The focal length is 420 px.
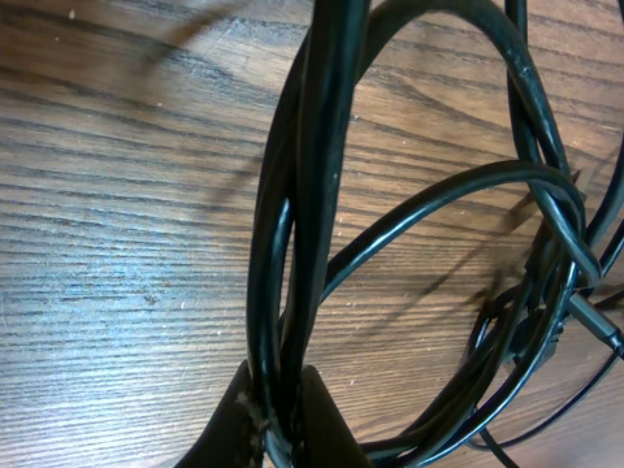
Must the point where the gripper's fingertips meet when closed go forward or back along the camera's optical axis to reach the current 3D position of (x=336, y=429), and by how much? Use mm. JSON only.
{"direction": "back", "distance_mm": 31}

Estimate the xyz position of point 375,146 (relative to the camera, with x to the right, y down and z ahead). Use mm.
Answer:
(20, -28, 138)

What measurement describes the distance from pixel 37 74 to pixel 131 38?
2.3cm

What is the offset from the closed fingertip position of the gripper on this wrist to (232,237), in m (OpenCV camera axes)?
(-0.019, -0.033, 0.038)

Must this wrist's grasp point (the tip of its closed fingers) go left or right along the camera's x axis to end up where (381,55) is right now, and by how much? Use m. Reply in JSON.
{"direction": "right", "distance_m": 0.027}

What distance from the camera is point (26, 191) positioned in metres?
0.10

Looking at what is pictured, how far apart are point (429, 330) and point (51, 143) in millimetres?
171

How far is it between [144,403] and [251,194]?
9.0 centimetres

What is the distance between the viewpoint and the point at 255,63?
110 mm

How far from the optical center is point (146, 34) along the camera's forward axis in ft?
0.32

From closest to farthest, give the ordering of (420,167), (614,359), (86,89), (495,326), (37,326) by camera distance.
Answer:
(86,89), (37,326), (420,167), (495,326), (614,359)

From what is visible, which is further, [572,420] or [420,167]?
[572,420]

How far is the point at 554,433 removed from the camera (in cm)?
33.8

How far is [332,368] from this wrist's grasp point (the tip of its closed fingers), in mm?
96

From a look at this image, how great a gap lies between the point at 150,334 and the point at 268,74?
3.58 inches

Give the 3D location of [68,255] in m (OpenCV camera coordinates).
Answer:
(-0.068, 0.006, 0.114)

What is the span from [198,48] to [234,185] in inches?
1.52

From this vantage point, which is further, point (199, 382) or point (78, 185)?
point (199, 382)

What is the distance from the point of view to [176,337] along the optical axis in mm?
143

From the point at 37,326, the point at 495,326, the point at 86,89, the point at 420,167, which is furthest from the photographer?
the point at 495,326

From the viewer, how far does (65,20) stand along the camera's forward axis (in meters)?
0.09

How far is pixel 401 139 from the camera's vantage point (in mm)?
141

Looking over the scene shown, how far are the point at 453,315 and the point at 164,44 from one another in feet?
0.55

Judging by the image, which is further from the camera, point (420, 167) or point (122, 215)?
point (420, 167)

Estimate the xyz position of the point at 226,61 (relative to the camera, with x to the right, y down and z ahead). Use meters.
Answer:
(-0.022, -0.044, 0.106)

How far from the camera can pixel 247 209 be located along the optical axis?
0.427 feet

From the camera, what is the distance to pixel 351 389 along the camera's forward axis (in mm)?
200
